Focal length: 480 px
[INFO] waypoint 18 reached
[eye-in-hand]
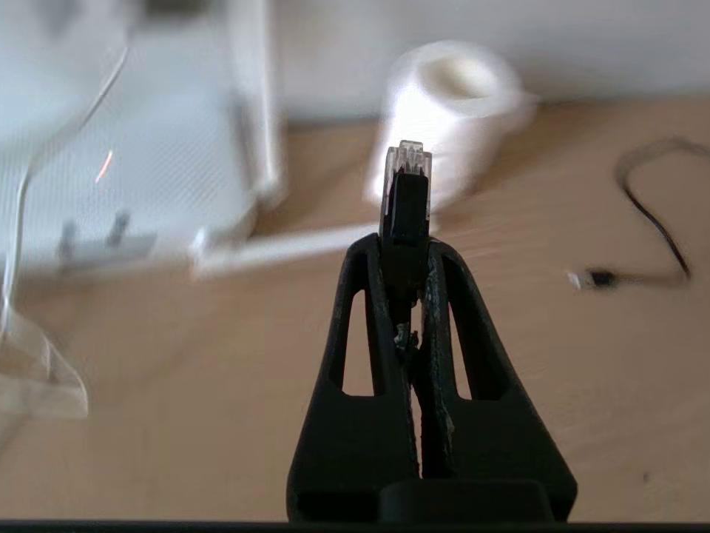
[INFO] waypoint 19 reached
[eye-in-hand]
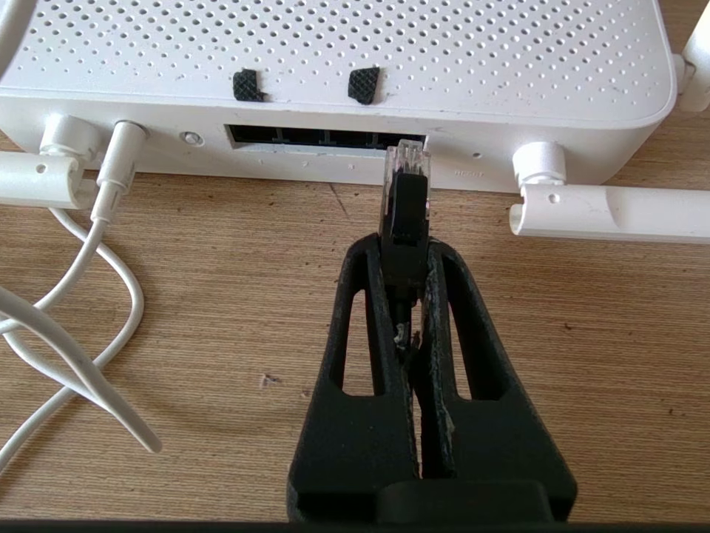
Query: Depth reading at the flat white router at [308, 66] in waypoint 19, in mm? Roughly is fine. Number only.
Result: 139
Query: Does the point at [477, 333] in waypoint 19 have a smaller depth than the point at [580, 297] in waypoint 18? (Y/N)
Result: Y
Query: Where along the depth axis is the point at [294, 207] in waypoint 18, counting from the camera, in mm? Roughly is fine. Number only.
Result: 398
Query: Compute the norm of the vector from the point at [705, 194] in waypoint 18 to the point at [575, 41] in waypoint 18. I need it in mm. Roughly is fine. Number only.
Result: 190
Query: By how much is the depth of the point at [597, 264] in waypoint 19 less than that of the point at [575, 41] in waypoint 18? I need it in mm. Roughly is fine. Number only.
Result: 280
